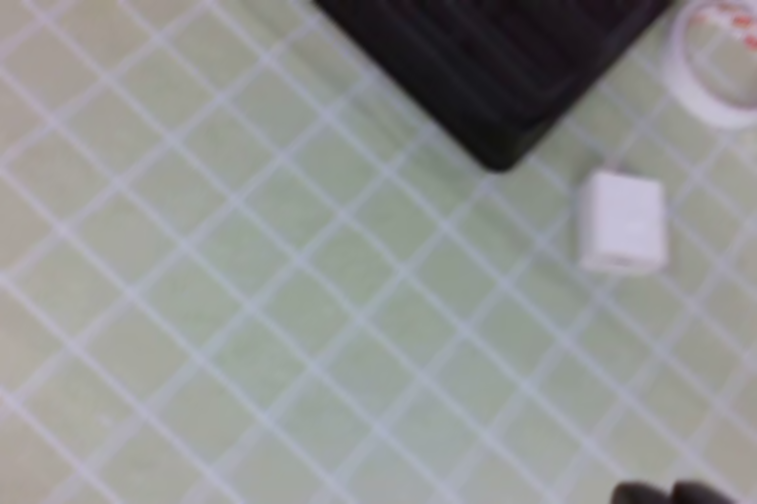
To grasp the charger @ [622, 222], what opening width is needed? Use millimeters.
52 millimetres.
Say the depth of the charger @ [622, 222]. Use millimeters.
475 millimetres.
